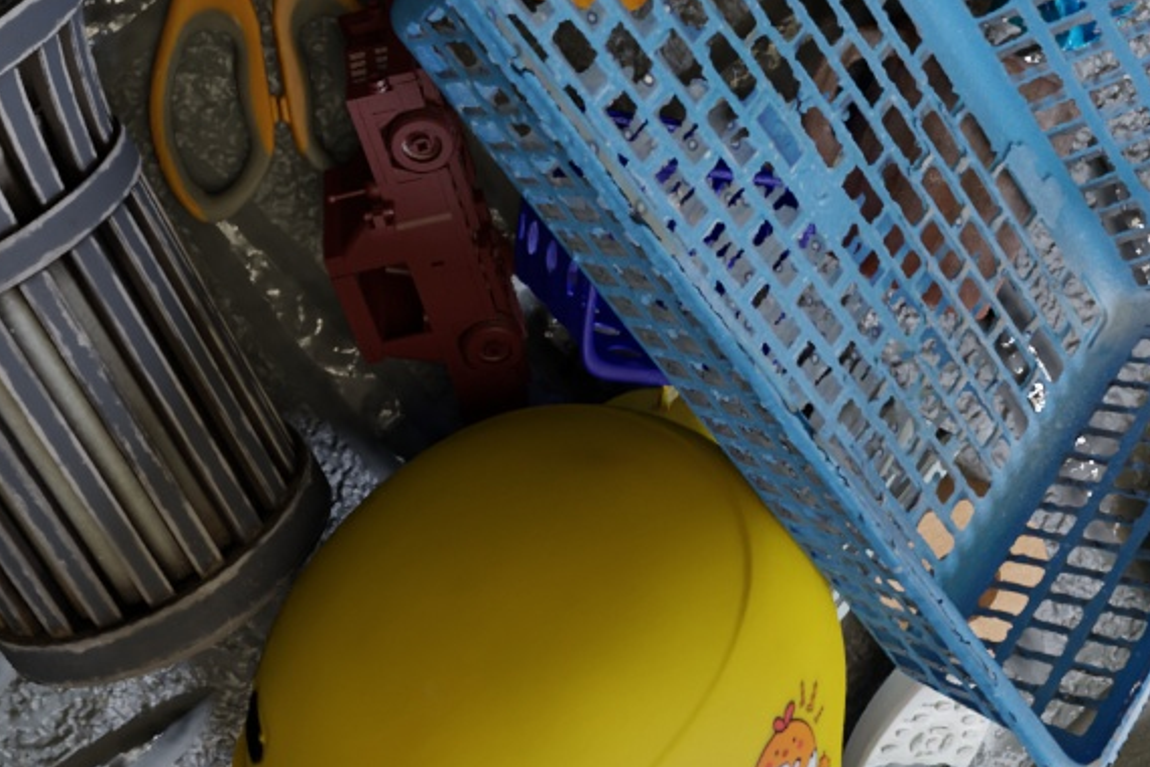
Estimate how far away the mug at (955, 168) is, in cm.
77.1
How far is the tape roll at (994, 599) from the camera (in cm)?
90.1
